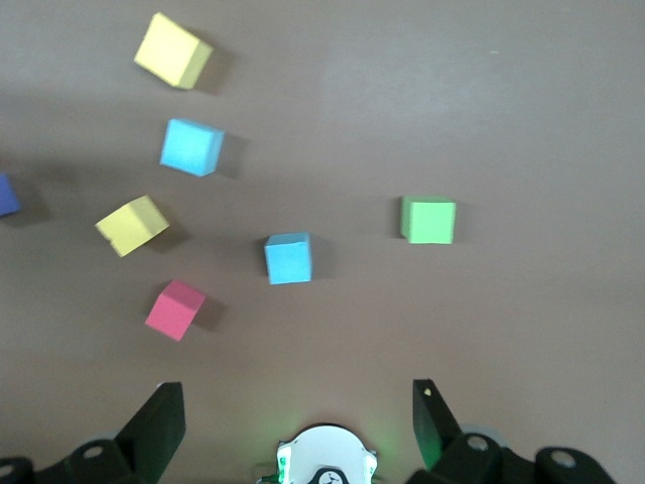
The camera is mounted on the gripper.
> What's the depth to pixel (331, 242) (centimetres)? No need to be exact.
62 cm.
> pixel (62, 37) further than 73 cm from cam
No
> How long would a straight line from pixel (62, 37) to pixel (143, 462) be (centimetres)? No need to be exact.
Close to 63 cm.
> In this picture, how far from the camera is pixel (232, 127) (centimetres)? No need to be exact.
Approximately 57 cm.
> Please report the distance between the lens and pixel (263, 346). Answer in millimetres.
Estimated at 673 mm.
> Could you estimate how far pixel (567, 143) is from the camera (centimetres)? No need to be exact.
56 cm from the camera.
